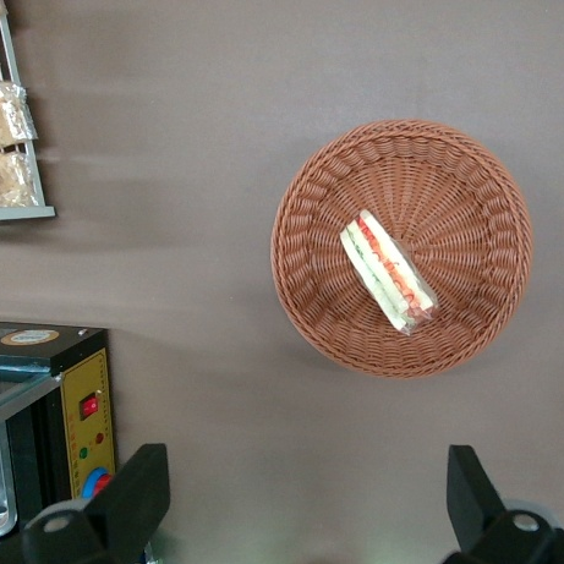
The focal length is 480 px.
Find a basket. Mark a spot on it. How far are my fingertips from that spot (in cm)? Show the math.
Where the fingertips would meet: at (311, 452), depth ≈ 16.3 cm
Basket: at (491, 208), depth ≈ 54.4 cm
Forward = object depth - fingertip depth = 54.4 - 16.3 = 38.1 cm
Right of the fingertips ≈ 17.8 cm
Down from the fingertips ≈ -15.7 cm
Straight-line distance = sqrt(forward^2 + right^2 + down^2) = sqrt(38.1^2 + 17.8^2 + (-15.7)^2) = 44.9 cm
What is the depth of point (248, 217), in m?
0.59
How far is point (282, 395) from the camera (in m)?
0.64
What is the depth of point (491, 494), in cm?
11.7
